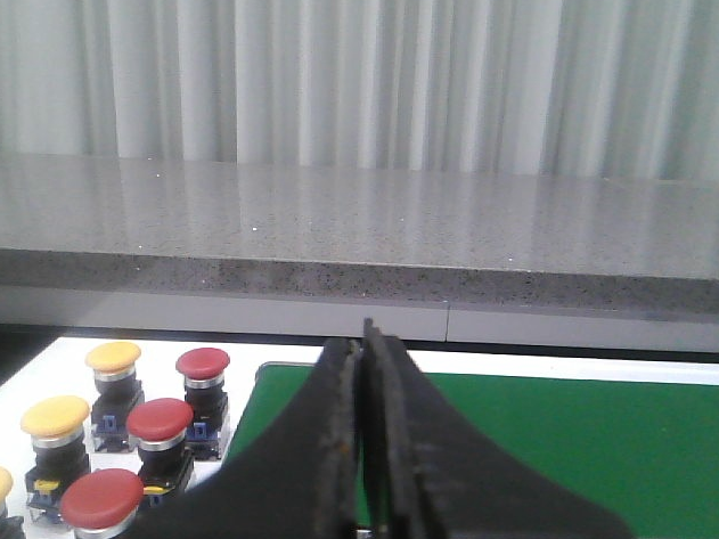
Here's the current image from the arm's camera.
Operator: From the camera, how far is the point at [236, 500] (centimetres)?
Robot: 6.1 centimetres
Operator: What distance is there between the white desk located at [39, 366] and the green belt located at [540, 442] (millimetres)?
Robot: 460 millimetres
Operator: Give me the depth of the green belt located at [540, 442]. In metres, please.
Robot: 0.350 metres
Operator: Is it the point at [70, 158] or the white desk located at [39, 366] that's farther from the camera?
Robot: the point at [70, 158]
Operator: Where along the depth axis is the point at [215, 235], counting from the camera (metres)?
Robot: 0.643 metres
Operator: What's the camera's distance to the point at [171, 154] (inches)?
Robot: 41.7 inches
